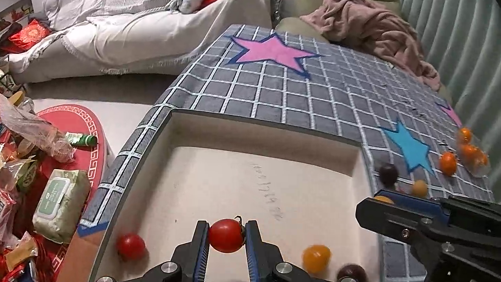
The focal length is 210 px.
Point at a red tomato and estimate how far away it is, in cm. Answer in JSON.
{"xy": [226, 234], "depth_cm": 11.1}
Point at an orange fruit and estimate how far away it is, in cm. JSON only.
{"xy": [317, 256], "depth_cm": 13.9}
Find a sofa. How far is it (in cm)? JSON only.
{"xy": [156, 6], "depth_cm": 109.4}
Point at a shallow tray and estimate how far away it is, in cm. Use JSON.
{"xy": [259, 129], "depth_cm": 21.2}
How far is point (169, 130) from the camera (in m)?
0.214
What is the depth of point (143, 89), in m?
1.191
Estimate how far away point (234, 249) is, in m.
0.113
